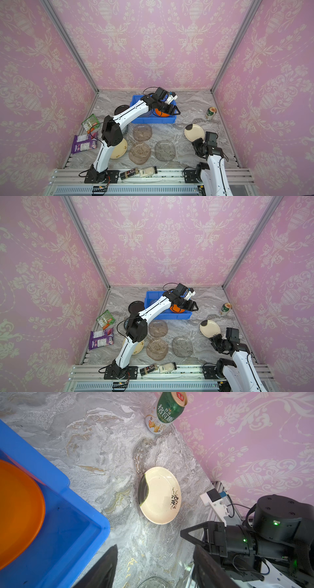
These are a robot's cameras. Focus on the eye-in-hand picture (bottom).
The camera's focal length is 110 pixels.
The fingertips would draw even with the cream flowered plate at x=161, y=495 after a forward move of 225 mm.
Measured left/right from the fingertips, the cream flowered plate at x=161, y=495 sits 21 mm right.
